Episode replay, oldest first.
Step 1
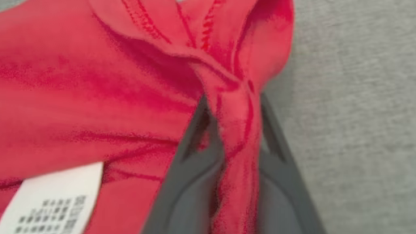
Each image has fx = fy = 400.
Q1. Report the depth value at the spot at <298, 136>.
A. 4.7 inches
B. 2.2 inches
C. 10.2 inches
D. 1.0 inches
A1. A

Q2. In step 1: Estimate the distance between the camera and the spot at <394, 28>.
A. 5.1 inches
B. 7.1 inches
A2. A

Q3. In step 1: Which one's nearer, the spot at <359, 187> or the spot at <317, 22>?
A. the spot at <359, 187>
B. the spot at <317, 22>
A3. A

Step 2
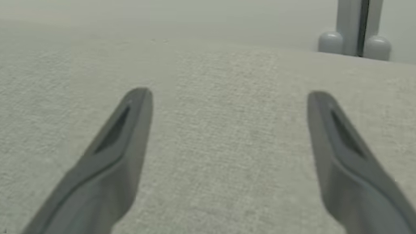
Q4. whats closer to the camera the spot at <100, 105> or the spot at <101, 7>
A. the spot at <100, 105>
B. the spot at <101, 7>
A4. A

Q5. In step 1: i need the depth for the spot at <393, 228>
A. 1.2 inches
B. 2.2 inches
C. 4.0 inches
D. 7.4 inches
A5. C

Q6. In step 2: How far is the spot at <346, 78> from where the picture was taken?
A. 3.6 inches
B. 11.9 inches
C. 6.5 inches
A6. B

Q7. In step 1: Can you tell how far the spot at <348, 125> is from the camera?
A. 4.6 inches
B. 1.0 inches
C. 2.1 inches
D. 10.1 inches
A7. A

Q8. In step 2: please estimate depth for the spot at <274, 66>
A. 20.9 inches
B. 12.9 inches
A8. B

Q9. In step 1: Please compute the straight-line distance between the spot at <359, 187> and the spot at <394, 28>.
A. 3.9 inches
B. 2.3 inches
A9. B

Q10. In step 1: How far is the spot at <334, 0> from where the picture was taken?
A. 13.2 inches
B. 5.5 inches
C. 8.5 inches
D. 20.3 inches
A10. B

